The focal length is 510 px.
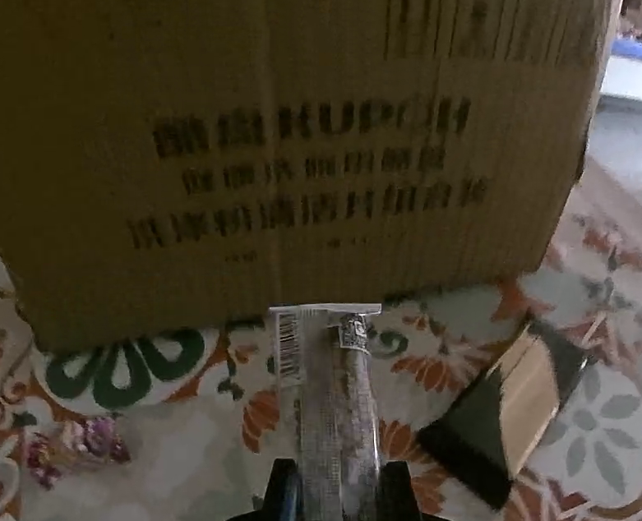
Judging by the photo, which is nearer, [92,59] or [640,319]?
[92,59]

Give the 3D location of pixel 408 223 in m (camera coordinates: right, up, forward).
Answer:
(0.033, 0.014, 0.192)

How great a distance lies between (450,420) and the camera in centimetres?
16.9

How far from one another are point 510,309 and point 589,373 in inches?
1.88

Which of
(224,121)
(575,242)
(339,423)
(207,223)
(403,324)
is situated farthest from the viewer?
(575,242)

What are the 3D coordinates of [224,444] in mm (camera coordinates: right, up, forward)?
(-36, -66, 174)

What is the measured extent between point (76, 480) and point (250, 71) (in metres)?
0.153

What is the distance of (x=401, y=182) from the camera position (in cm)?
17.8

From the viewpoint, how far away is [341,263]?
0.199 meters

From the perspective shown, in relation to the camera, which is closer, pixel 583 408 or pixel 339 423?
pixel 339 423

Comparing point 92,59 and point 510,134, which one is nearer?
point 92,59

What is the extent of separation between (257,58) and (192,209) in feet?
0.182

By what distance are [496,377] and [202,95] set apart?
14.3 cm

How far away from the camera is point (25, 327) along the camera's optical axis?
0.214 meters

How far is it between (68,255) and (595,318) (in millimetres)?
233

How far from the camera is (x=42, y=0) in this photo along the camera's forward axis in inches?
4.26

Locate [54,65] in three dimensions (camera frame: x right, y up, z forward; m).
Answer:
(-0.074, 0.058, 0.121)

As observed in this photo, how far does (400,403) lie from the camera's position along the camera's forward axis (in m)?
0.187

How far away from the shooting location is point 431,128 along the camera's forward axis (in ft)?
0.542

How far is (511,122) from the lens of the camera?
0.554ft

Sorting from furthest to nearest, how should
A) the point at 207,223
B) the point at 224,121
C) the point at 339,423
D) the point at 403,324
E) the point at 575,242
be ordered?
1. the point at 575,242
2. the point at 403,324
3. the point at 207,223
4. the point at 224,121
5. the point at 339,423

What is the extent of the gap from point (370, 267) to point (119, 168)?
105 mm

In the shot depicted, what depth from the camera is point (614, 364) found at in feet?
0.659
